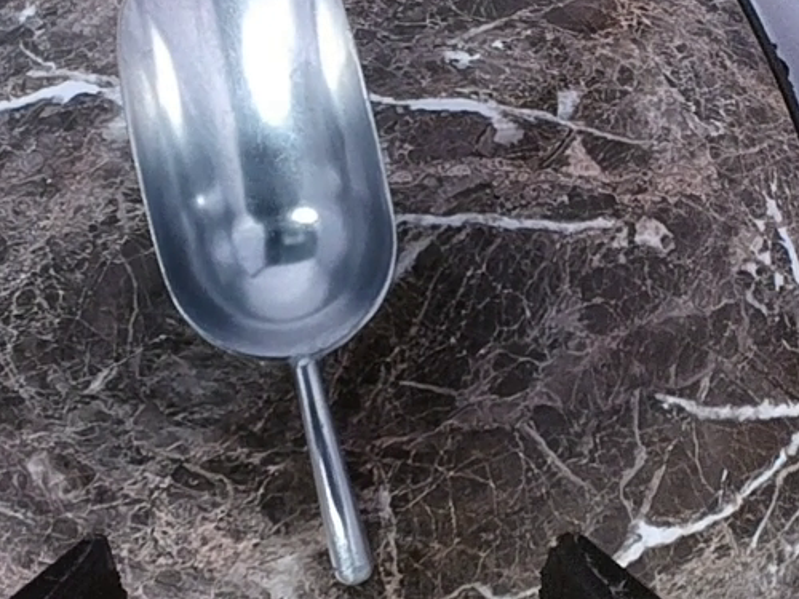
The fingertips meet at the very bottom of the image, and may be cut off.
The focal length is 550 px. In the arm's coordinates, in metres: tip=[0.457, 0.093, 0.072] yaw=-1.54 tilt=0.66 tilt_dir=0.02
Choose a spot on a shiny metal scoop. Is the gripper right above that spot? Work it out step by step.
Shiny metal scoop: at (258, 152)
Going straight down, the gripper lands at: (331, 527)
Offset right in the picture ≈ -0.016 m
Offset up in the picture ≈ 0.089 m
Picture right, in the arm's axes = (cos(yaw), sin(yaw)) = (cos(-1.54), sin(-1.54)) = (0.031, -1.000)
Picture up, in the arm's axes = (-sin(yaw), cos(yaw)) = (1.000, 0.031)
Move = offset right × picture right + offset up × picture up = -0.016 × (0.031, -1.000) + 0.089 × (1.000, 0.031) = (0.089, 0.019) m
Goal = tip + move = (0.457, 0.093) + (0.089, 0.019) = (0.546, 0.112) m
Length of the move = √(0.089² + 0.019²) = 0.091 m
Lined up (within 0.02 m)? 0.091 ≥ 0.02, so no
